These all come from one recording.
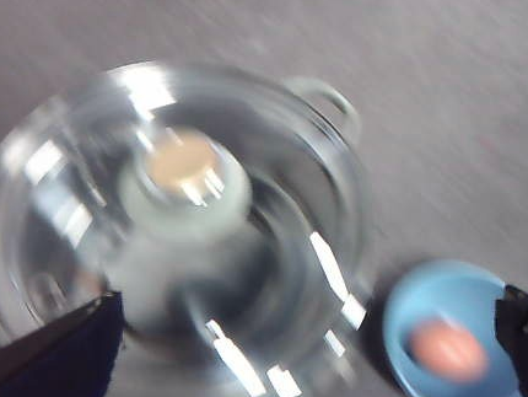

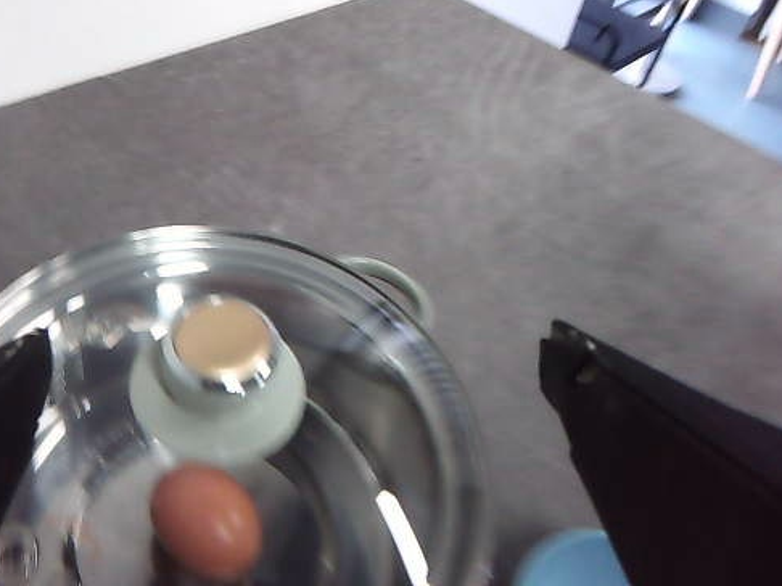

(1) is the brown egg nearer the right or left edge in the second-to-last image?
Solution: right
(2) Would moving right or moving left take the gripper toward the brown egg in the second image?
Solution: left
